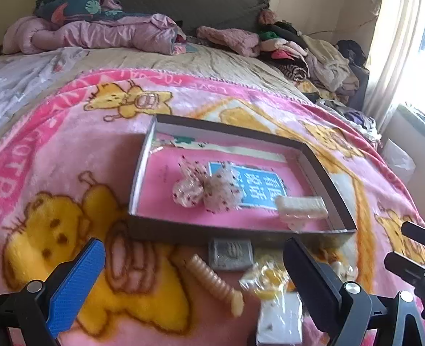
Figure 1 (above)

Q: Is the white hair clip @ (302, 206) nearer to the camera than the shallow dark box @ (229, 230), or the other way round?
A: shallow dark box
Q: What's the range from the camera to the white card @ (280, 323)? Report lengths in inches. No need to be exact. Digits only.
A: 6
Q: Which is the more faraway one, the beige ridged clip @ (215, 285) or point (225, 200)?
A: point (225, 200)
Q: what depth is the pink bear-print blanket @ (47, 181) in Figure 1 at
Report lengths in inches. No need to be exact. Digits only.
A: 10
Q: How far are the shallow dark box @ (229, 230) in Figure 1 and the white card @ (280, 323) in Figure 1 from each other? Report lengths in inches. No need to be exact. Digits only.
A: 4
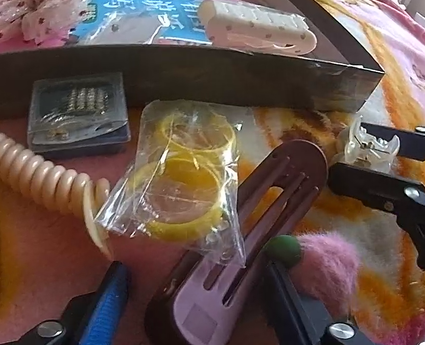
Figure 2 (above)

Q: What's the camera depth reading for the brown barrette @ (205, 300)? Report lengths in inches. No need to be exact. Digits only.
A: 4
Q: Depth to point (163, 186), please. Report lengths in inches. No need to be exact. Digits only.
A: 4
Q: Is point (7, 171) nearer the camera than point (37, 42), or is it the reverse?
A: point (7, 171)
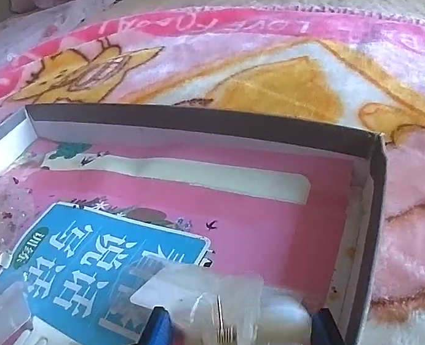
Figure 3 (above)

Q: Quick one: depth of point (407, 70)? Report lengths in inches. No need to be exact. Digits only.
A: 14
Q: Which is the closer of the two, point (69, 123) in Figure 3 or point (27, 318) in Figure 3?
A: point (27, 318) in Figure 3
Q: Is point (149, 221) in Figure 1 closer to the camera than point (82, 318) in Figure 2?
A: No
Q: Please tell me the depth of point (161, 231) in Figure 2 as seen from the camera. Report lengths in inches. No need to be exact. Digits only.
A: 4
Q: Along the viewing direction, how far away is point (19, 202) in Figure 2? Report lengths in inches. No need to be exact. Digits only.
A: 4
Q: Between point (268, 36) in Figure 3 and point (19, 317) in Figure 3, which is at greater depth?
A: point (268, 36) in Figure 3
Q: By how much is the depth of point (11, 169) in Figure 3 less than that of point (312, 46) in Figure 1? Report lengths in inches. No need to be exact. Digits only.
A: 51
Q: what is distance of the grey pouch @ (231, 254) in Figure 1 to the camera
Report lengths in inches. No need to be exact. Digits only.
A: 8
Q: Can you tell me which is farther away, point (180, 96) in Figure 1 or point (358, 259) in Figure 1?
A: point (180, 96) in Figure 1
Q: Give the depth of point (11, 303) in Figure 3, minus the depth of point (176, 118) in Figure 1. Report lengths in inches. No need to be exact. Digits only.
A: -8
